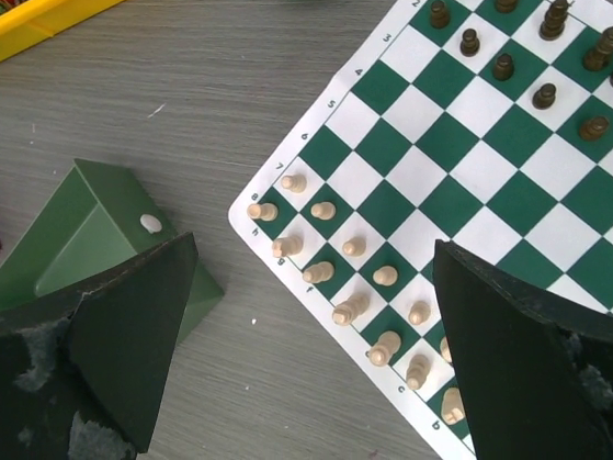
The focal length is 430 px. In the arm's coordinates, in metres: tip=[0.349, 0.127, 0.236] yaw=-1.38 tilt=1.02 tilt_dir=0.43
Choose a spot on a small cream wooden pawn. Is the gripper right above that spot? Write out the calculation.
Small cream wooden pawn: pixel (387, 345)
Spot straight below the gripper: (412, 244)
Gap right in the image ≈ -0.017 m
Gap up in the image ≈ -0.076 m
Image right, in the arm's axes = (cos(yaw), sin(yaw)) = (cos(-1.38), sin(-1.38)) = (0.190, -0.982)
Image up, in the arm's axes = (-sin(yaw), cos(yaw)) = (0.982, 0.190)
Move = gap right × image right + gap up × image up = -0.017 × (0.190, -0.982) + (-0.076) × (0.982, 0.190) = (-0.078, 0.002) m
New position = tip + move = (0.349, 0.127) + (-0.078, 0.002) = (0.271, 0.129) m
Distance to move = √((-0.078)² + 0.002²) = 0.078 m
Lined up (within 0.02 m)? 0.078 ≥ 0.02, so no
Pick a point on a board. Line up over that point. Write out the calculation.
Board: pixel (426, 149)
Spot straight below the gripper: (412, 244)
Gap right in the image ≈ 0.012 m
Gap up in the image ≈ 0.077 m
Image right, in the arm's axes = (cos(yaw), sin(yaw)) = (cos(-1.38), sin(-1.38)) = (0.190, -0.982)
Image up, in the arm's axes = (-sin(yaw), cos(yaw)) = (0.982, 0.190)
Move = gap right × image right + gap up × image up = 0.012 × (0.190, -0.982) + 0.077 × (0.982, 0.190) = (0.078, 0.003) m
New position = tip + move = (0.349, 0.127) + (0.078, 0.003) = (0.427, 0.130) m
Distance to move = √(0.078² + 0.003²) = 0.078 m
Already lined up (within 0.02 m)? 0.078 ≥ 0.02, so no
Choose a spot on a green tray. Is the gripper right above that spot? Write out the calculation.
Green tray: pixel (88, 230)
Spot straight below the gripper: (412, 244)
Gap right in the image ≈ -0.355 m
Gap up in the image ≈ 0.012 m
Image right, in the arm's axes = (cos(yaw), sin(yaw)) = (cos(-1.38), sin(-1.38)) = (0.190, -0.982)
Image up, in the arm's axes = (-sin(yaw), cos(yaw)) = (0.982, 0.190)
Move = gap right × image right + gap up × image up = -0.355 × (0.190, -0.982) + 0.012 × (0.982, 0.190) = (-0.056, 0.351) m
New position = tip + move = (0.349, 0.127) + (-0.056, 0.351) = (0.293, 0.478) m
Distance to move = √((-0.056)² + 0.351²) = 0.355 m
Lined up (within 0.02 m)? 0.355 ≥ 0.02, so no
